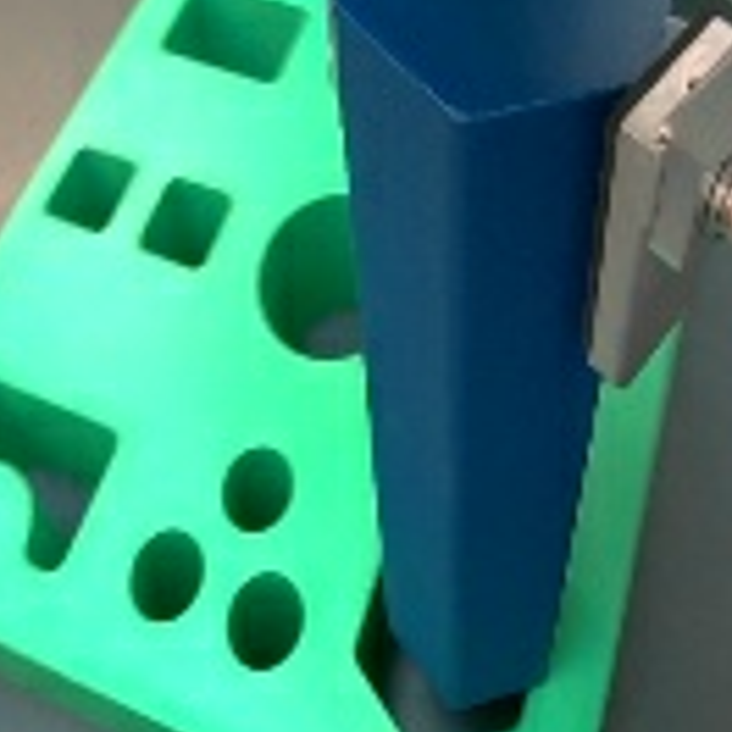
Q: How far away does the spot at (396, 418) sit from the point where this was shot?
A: 16.8 cm.
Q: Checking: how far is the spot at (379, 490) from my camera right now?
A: 19.5 cm.
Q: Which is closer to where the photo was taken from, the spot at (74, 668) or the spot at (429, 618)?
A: The spot at (429, 618).
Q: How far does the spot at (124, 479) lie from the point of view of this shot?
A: 27.0 cm.
